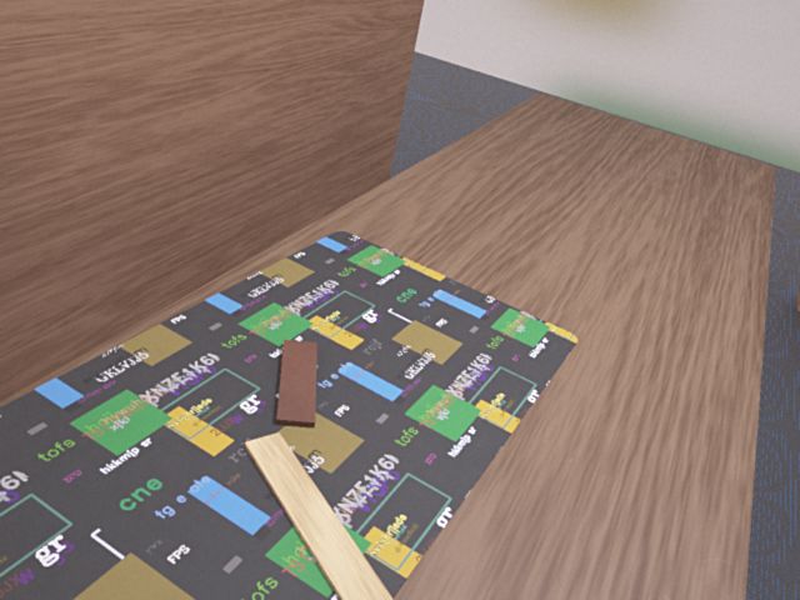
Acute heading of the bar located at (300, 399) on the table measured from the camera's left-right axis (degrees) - 85°
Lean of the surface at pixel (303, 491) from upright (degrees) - 90°
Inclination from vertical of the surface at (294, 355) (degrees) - 90°
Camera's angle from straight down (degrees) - 59°
